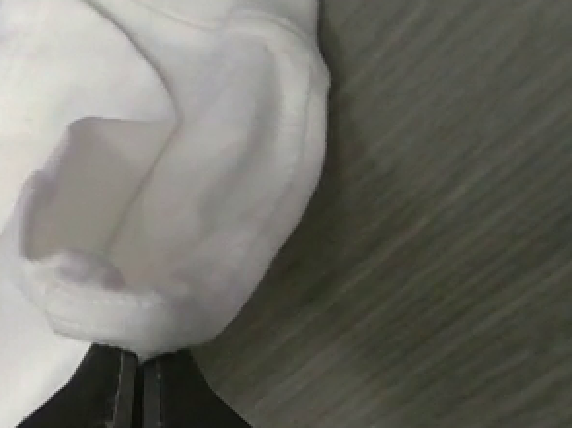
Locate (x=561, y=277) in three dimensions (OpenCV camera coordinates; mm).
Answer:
(59, 14, 177)

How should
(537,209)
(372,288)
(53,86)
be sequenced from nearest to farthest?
(537,209) < (372,288) < (53,86)

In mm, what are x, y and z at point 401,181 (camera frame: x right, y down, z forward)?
(27, -8, 194)

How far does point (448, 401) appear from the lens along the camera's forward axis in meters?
0.19

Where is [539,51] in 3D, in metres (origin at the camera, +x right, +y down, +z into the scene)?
(0.054, -0.035, 0.177)

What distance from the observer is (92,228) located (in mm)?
200

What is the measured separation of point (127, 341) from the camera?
0.408ft

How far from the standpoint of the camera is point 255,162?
0.19 metres

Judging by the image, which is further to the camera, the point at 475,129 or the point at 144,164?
the point at 144,164

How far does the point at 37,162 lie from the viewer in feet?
0.81

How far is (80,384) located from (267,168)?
99 millimetres

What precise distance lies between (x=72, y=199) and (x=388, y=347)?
91 millimetres

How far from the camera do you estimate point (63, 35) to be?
242 millimetres

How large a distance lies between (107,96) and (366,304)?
0.332ft

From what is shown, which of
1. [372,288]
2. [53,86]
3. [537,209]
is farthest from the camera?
[53,86]

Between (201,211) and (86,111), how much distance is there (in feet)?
0.22

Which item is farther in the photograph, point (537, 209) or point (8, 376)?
point (8, 376)

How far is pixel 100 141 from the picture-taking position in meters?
0.21

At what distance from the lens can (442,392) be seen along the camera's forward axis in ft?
0.63

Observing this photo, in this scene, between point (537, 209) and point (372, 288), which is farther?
point (372, 288)

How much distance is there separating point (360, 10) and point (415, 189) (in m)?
0.05

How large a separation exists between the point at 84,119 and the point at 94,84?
0.03 metres

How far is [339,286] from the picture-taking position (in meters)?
0.20
